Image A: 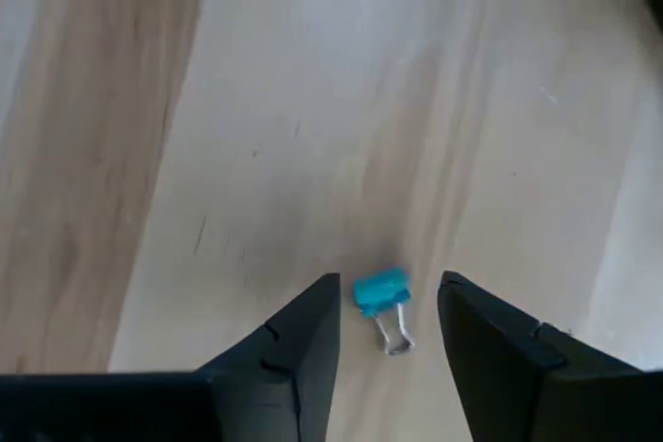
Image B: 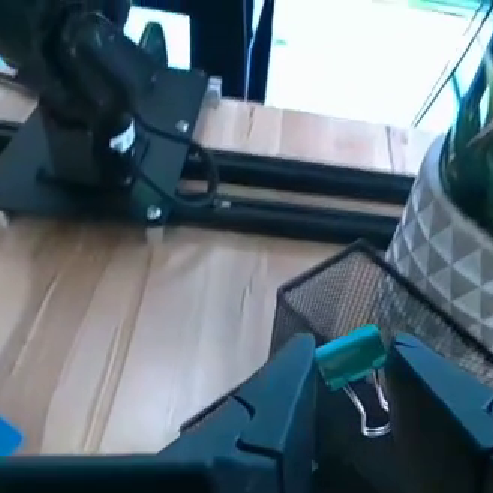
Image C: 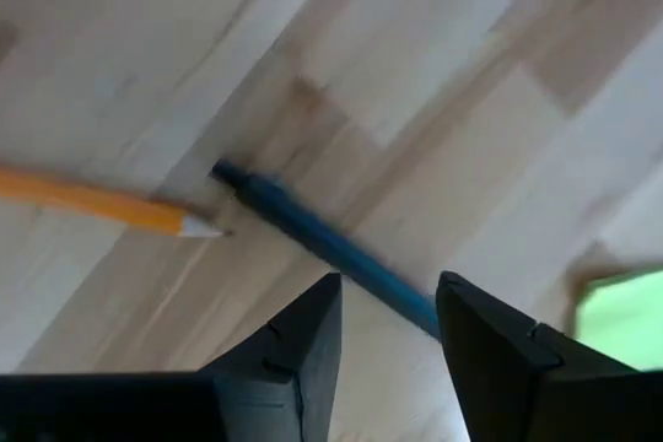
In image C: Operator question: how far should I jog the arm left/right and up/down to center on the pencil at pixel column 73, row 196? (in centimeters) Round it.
9 left, 2 up

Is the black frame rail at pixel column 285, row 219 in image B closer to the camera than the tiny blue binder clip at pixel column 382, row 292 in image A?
no

